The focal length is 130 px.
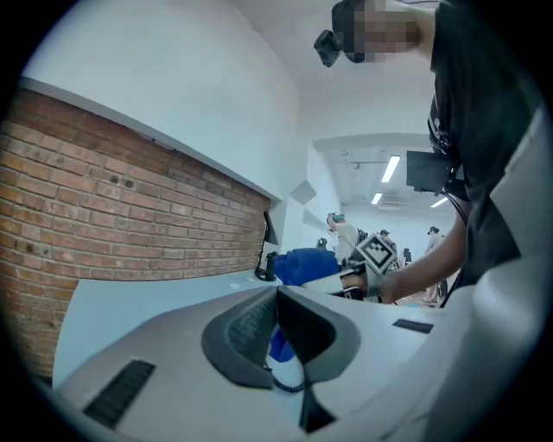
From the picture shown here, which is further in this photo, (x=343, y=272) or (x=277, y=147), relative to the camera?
(x=277, y=147)

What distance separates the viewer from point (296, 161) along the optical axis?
1.200 meters

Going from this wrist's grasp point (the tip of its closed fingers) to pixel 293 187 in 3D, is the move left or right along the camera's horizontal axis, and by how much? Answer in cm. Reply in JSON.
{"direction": "right", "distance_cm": 14.4}

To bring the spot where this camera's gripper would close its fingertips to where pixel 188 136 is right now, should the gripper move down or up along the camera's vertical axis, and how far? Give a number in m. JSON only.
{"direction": "up", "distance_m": 0.434}

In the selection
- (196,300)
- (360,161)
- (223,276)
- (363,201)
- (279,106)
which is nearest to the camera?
(196,300)

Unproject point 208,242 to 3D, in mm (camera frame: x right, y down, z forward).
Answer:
(-422, 140, 749)

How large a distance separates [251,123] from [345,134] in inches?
36.00

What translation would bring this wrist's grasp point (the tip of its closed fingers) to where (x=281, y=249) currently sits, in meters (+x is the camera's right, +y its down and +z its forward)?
(0.031, 0.206, 1.018)

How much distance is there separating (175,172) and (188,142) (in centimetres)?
18.0

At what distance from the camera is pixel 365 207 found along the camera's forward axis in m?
4.109

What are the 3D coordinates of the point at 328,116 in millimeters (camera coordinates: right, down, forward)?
(578, -1145, 1174)

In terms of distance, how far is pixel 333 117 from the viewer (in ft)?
3.743

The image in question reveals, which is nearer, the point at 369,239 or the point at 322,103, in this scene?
the point at 369,239

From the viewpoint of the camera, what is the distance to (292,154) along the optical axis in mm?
1239

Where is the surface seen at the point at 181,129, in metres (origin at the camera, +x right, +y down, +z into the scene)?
(-0.426, -0.404, 0.433)

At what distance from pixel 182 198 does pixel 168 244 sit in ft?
0.834

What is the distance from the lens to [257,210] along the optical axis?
3.665 ft

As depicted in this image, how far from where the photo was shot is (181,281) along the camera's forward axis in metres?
0.572

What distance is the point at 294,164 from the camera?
1.208 m

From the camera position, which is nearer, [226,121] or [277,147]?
[226,121]

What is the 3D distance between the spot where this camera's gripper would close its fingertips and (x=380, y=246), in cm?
20.4

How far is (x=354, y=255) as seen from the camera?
0.213 m

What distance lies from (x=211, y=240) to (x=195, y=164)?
0.465 metres

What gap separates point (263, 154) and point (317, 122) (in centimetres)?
88.4

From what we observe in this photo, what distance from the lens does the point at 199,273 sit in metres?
0.694

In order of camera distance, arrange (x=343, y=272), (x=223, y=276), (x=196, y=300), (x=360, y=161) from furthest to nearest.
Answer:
(x=360, y=161), (x=223, y=276), (x=196, y=300), (x=343, y=272)

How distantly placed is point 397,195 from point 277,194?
171.40 inches
